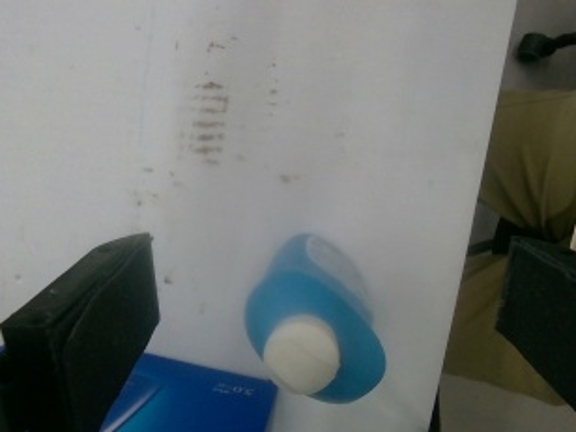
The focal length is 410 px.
Operator: Before I do anything, I need to know how wide the white cap is. Reply in plain English.
Robot: The white cap measures 32 mm across.
Operator: How far away from the viewer does the white cap sit? Reply in plain English.
Robot: Along the camera's viewing axis, the white cap is 169 mm out.
